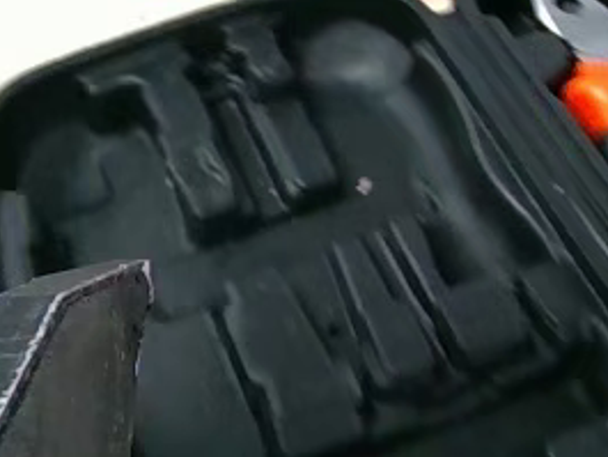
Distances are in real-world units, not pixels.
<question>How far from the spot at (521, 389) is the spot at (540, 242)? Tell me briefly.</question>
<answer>Approximately 3.8 cm.</answer>
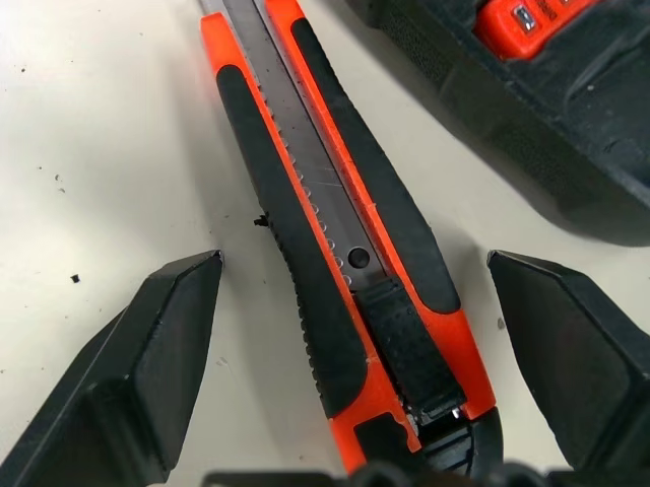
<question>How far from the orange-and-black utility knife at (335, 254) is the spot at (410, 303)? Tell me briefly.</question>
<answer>Approximately 1.9 cm.</answer>
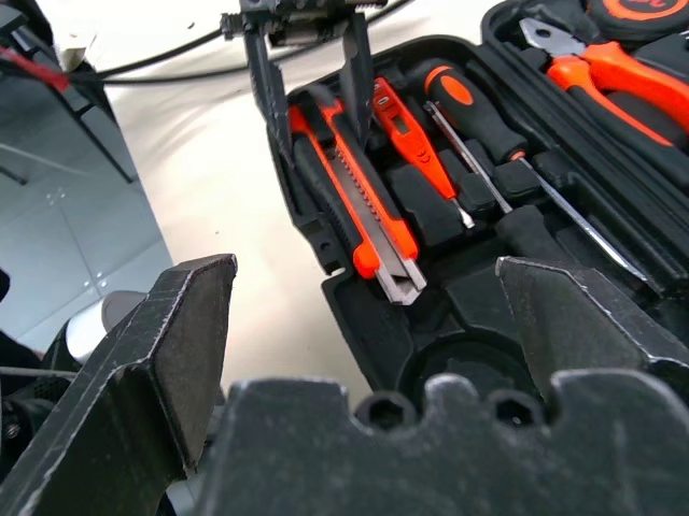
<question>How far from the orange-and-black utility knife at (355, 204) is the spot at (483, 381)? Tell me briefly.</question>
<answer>Approximately 9.6 cm.</answer>
